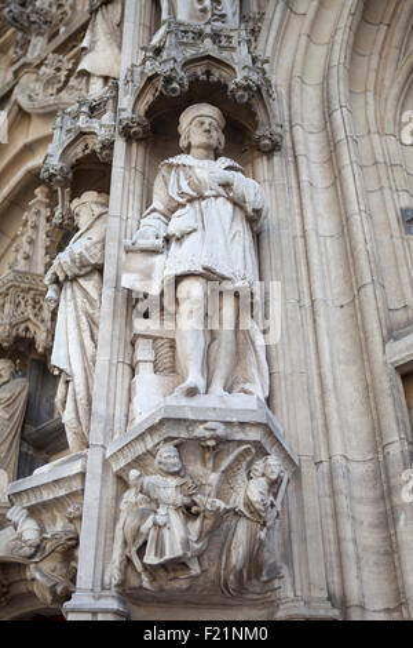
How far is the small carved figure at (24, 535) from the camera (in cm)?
449.6
